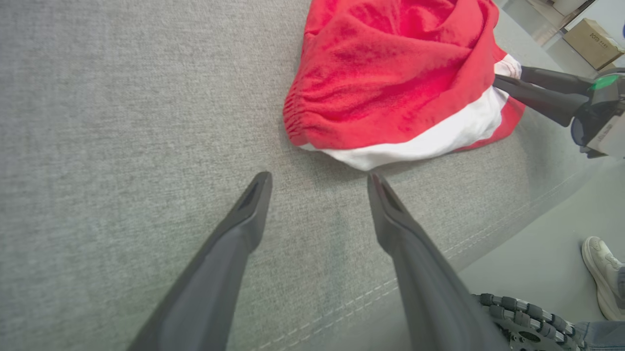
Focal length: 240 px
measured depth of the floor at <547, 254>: 66.5 centimetres
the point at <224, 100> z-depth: 12.1 centimetres
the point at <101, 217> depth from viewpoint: 8.7 centimetres
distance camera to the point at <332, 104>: 10.7 centimetres
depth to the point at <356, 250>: 12.4 centimetres
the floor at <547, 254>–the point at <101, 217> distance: 99.1 centimetres
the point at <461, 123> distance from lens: 13.9 centimetres
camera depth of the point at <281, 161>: 12.2 centimetres
